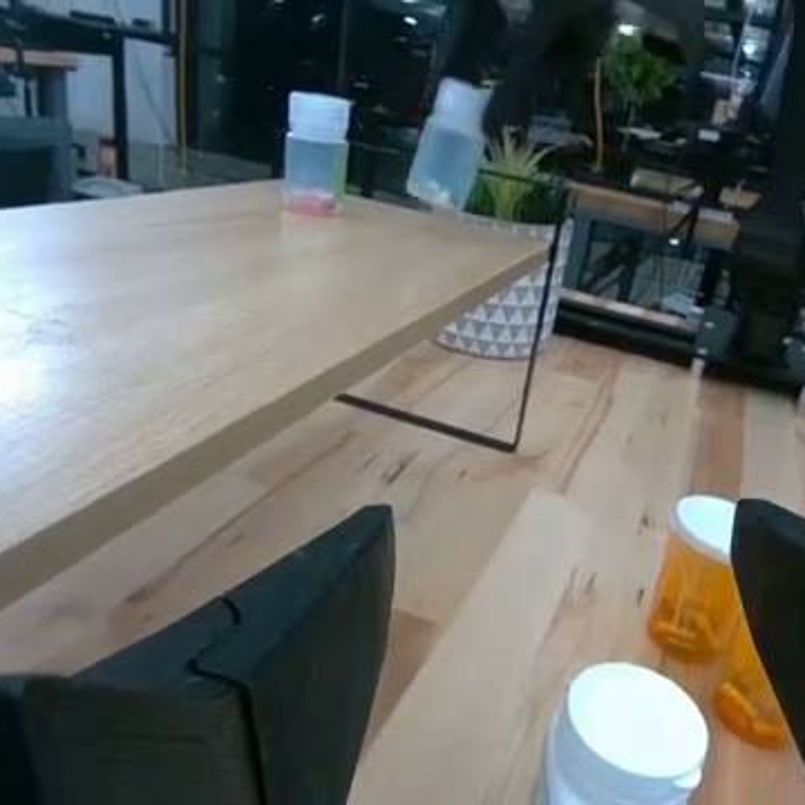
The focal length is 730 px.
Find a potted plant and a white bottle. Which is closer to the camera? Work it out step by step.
Potted plant: at (513, 204), depth ≈ 63.5 cm
White bottle: at (627, 747), depth ≈ 18.4 cm
Depths: 18.4 < 63.5
Closer to the camera: white bottle
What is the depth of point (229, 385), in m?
0.193
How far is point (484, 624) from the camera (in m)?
0.344
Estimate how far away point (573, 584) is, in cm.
38.2
